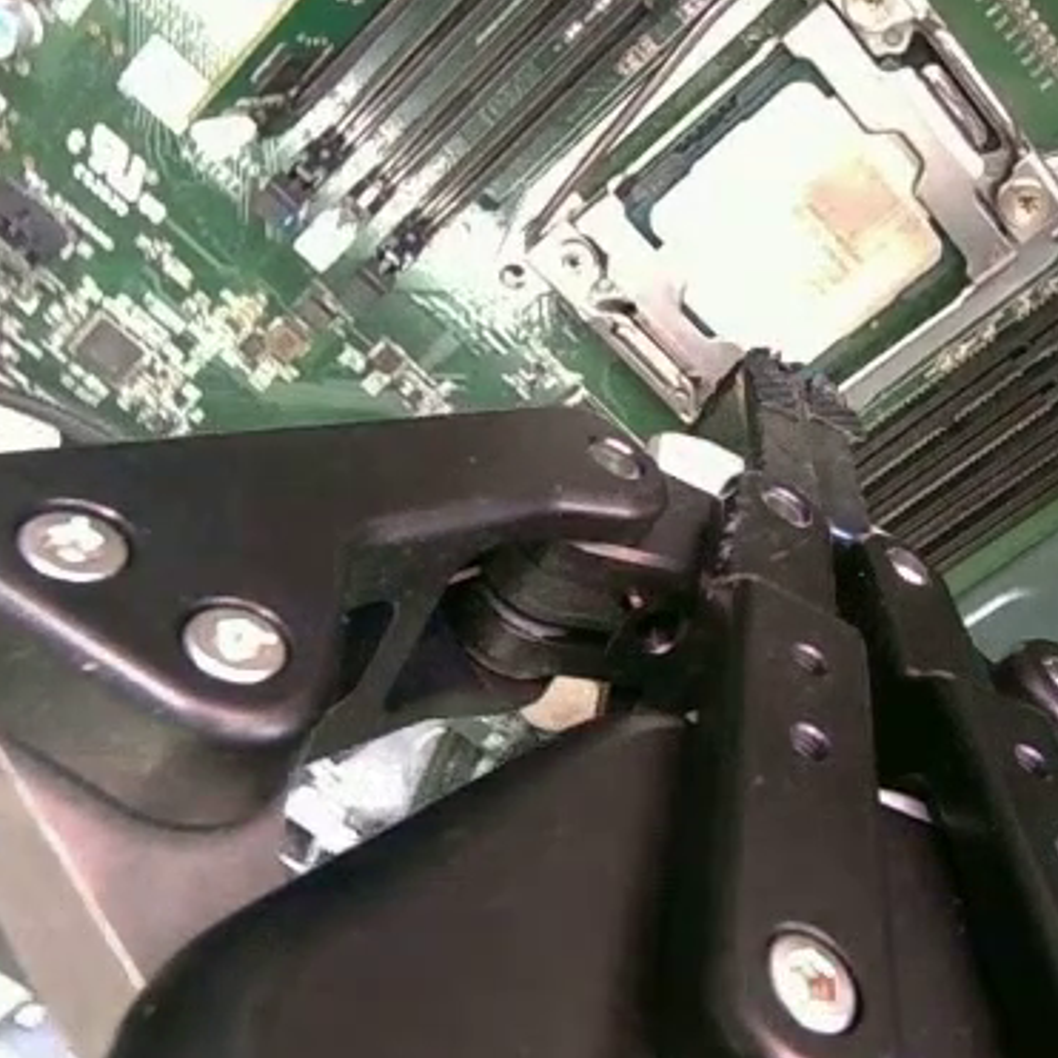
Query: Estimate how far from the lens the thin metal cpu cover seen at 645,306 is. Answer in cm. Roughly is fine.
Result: Close to 21cm.
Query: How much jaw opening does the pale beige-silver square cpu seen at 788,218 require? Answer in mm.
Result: It's about 45mm across.
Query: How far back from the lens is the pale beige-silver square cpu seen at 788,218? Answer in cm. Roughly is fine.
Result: 20cm from the camera.
